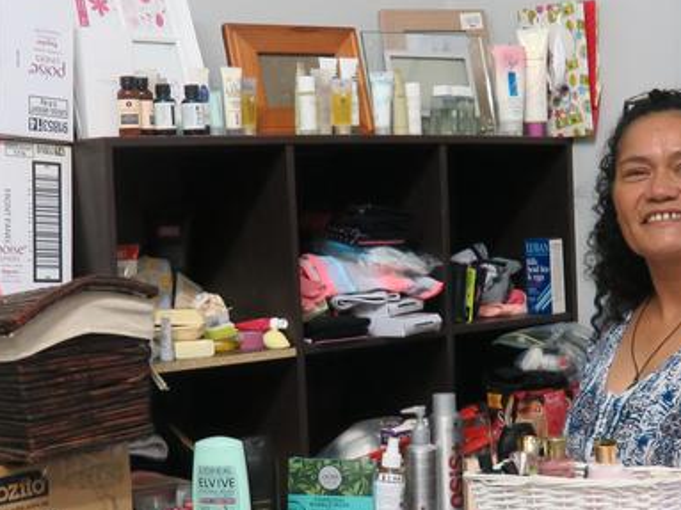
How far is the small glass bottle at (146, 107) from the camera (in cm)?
197.4
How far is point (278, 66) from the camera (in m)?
2.295
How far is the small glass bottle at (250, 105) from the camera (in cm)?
214.3
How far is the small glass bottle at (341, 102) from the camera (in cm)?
223.8
